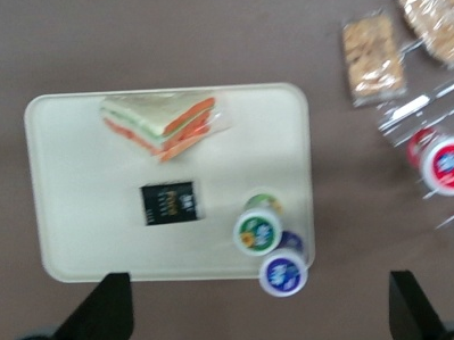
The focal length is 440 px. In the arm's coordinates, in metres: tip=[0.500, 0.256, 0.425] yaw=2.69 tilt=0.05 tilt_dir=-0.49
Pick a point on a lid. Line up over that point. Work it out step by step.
Lid: pixel (452, 164)
Going straight down, the gripper lands at: (303, 123)
Error right in the image ≈ 0.145 m
Error up in the image ≈ -0.020 m
Image right, in the arm's axes = (cos(yaw), sin(yaw)) = (cos(2.69), sin(2.69)) = (-0.900, 0.436)
Image up, in the arm's axes = (-sin(yaw), cos(yaw)) = (-0.436, -0.900)
Move = error right × image right + error up × image up = 0.145 × (-0.900, 0.436) + (-0.020) × (-0.436, -0.900) = (-0.122, 0.081) m
Target = tip + move = (0.500, 0.256) + (-0.122, 0.081) = (0.378, 0.337) m
Length of the move = √((-0.122)² + 0.081²) = 0.146 m
Lined up before the move (within 0.02 m)? 0.146 ≥ 0.02, so no
